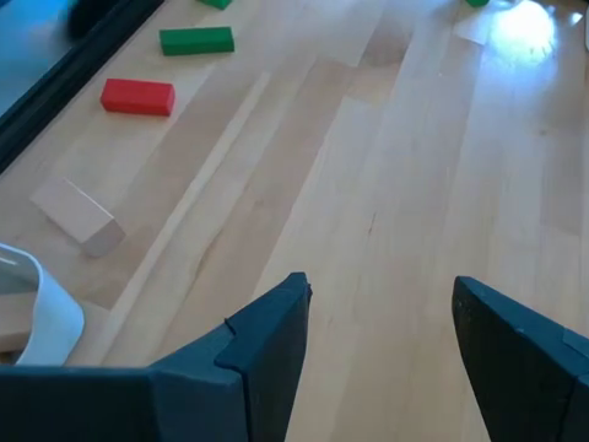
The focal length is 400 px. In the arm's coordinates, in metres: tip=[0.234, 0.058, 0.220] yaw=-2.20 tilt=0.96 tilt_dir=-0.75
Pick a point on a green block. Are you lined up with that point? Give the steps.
Green block: pixel (199, 41)
Where the gripper would land, going straight down: (309, 421)
Gap right in the image ≈ -0.143 m
Gap up in the image ≈ 0.362 m
Image right, in the arm's axes = (cos(yaw), sin(yaw)) = (cos(-2.20), sin(-2.20)) = (-0.589, -0.808)
Image up, in the arm's axes = (-sin(yaw), cos(yaw)) = (0.808, -0.589)
Move = gap right × image right + gap up × image up = -0.143 × (-0.589, -0.808) + 0.362 × (0.808, -0.589) = (0.377, -0.098) m
Goal = tip + move = (0.234, 0.058) + (0.377, -0.098) = (0.611, -0.040) m
Distance to move = √(0.377² + (-0.098)²) = 0.390 m
Lined up (within 0.02 m)? 0.390 ≥ 0.02, so no
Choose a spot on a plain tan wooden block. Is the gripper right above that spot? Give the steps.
Plain tan wooden block: pixel (74, 210)
Where the gripper would land, going straight down: (309, 421)
Gap right in the image ≈ -0.193 m
Gap up in the image ≈ 0.136 m
Image right, in the arm's axes = (cos(yaw), sin(yaw)) = (cos(-2.20), sin(-2.20)) = (-0.589, -0.808)
Image up, in the arm's axes = (-sin(yaw), cos(yaw)) = (0.808, -0.589)
Move = gap right × image right + gap up × image up = -0.193 × (-0.589, -0.808) + 0.136 × (0.808, -0.589) = (0.224, 0.076) m
Goal = tip + move = (0.234, 0.058) + (0.224, 0.076) = (0.458, 0.134) m
Distance to move = √(0.224² + 0.076²) = 0.237 m
Lined up (within 0.02 m)? 0.237 ≥ 0.02, so no
